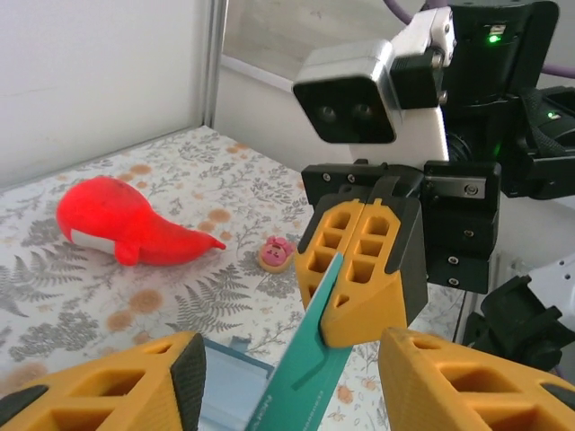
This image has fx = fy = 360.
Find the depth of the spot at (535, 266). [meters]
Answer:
Approximately 0.723 meters
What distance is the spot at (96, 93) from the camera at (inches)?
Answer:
Approximately 27.5 inches
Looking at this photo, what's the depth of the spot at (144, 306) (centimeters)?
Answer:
Approximately 45.7 centimeters
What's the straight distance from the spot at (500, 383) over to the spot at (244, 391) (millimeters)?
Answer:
Approximately 374 millimeters
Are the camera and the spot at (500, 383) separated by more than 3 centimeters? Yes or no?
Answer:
Yes
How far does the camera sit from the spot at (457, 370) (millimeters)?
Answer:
Approximately 70 millimeters
